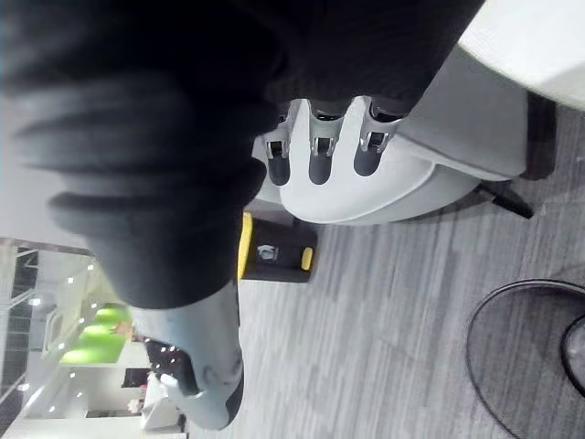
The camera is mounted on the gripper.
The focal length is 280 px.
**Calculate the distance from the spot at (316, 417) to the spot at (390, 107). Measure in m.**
1.485 m

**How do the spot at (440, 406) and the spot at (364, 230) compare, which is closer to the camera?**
the spot at (440, 406)

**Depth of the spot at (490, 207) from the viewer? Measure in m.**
0.715 m

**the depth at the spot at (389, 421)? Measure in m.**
0.881 m

